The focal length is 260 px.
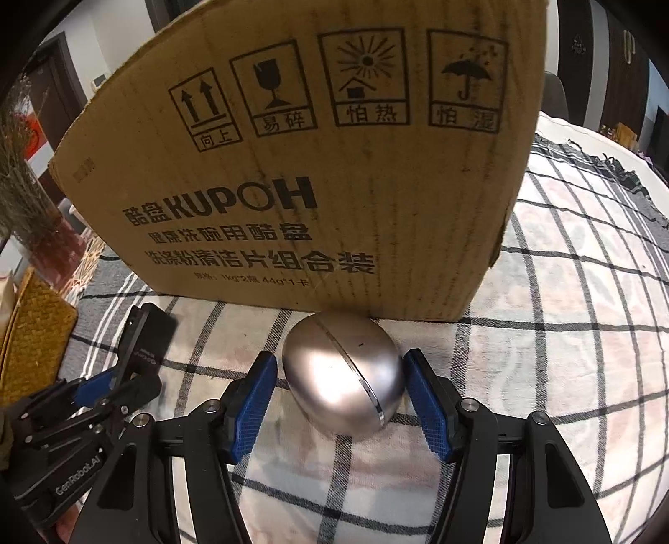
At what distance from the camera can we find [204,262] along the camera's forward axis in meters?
0.119

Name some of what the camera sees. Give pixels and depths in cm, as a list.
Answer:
- silver egg-shaped case (343, 376): 9.8 cm

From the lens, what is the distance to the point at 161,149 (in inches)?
2.37

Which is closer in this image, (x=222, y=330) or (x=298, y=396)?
(x=298, y=396)

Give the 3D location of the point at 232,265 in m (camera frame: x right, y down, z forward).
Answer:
(-0.051, -0.011, 0.118)

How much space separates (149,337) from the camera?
0.140 meters

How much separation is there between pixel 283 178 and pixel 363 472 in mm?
124

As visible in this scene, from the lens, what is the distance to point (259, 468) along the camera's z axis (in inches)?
4.09

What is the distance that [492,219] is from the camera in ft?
0.216

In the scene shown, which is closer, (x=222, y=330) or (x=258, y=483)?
(x=258, y=483)

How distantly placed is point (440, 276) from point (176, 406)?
0.166m

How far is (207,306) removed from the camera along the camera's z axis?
6.57 inches

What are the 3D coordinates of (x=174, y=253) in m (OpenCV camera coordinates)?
(-0.088, -0.019, 0.117)

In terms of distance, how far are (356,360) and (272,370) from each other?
0.126 feet

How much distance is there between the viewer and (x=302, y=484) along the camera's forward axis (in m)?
0.097

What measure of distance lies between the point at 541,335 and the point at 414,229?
0.111 metres

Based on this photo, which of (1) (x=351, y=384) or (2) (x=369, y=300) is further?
(2) (x=369, y=300)

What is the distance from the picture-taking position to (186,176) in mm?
71
